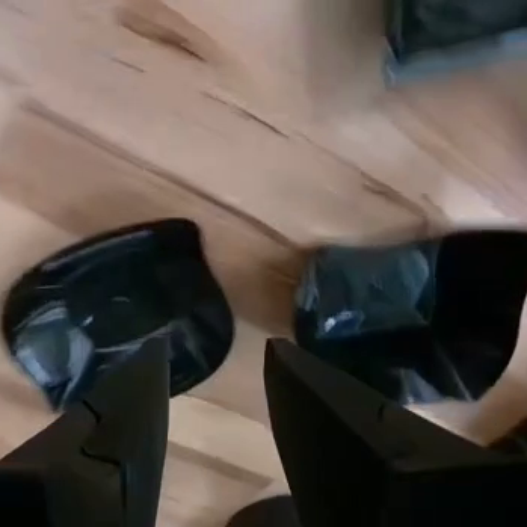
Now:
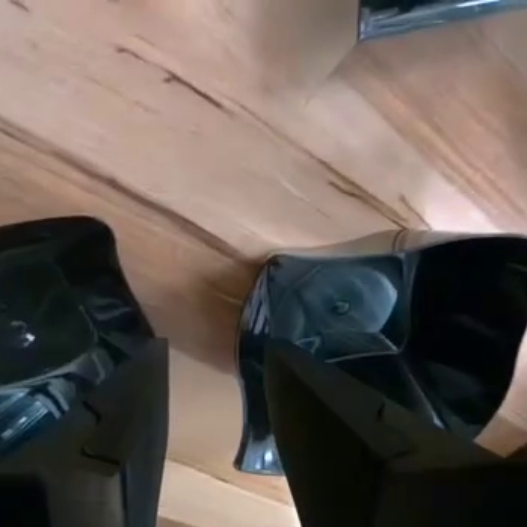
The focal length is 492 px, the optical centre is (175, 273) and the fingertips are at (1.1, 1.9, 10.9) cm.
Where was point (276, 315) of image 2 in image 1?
[322, 294]
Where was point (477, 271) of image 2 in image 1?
[483, 254]
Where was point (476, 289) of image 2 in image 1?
[483, 268]
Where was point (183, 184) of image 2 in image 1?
[252, 192]
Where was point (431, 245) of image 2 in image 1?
[447, 236]
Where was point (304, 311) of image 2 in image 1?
[346, 290]
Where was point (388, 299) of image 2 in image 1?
[413, 277]
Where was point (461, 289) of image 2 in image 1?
[471, 268]
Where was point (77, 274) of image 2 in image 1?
[172, 261]
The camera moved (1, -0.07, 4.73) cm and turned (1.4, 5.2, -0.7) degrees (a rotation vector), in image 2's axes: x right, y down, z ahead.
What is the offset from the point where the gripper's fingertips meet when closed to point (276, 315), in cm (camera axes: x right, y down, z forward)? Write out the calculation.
Same point in image 1: (322, 294)
Lens distortion: small
With the camera's turn undone = (322, 294) rotated by (-1.4, -5.2, 0.7) degrees = (274, 307)
Disparity in y = 307 − 315 = -8 px, too small to triangulate
Estimated depth ≈ 14.7 cm
Right of the camera = (x − centre x) × depth ÷ focal length = (276 − 175) × 14.7 ÷ 492 = 3.0 cm
Down from the camera = (y − centre y) × depth ÷ focal length = (315 − 273) × 14.7 ÷ 492 = 1.3 cm
Offset = (right, down, depth) − fingertips = (3.0, 1.3, 14.7) − (1.1, 1.9, 10.9) = (1.9, -0.6, 3.8) cm
Would the fingertips close on that exact spot? no
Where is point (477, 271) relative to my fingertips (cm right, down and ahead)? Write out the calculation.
Same point in image 1: (483, 254)
Lens distortion: small
With the camera's turn undone = (483, 254) rotated by (-1.4, -5.2, 0.7) degrees = (424, 270)
Disparity in x = 424 − 477 = -53 px
Pixels from centre = 424 − 175 = 249 px
Depth = (focal length × move right − pixels from centre × move ahead) ÷ disparity = (492 × 1 − 249 × 4.73) ÷ (-53) = (492 − 1177.77) ÷ (-53) = -685.77 ÷ (-53) = 12.9 cm
Right of the camera = (x − centre x) × depth ÷ focal length = (477 − 175) × 12.9 ÷ 492 = 7.9 cm
Down from the camera = (y − centre y) × depth ÷ focal length = (271 − 273) × 12.9 ÷ 492 = -0.1 cm
Offset = (right, down, depth) − fingertips = (7.9, -0.1, 12.9) − (1.1, 1.9, 10.9) = (6.8, -2.0, 2.0) cm
Would the fingertips close on that exact spot? no
